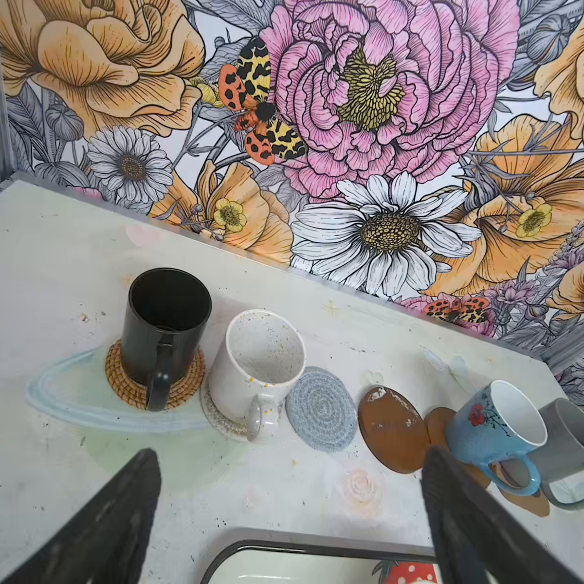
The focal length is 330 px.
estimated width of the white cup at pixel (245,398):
0.080 m
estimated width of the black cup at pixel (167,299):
0.072 m
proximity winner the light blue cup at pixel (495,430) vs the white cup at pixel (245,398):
The white cup
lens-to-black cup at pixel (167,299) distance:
0.373 m
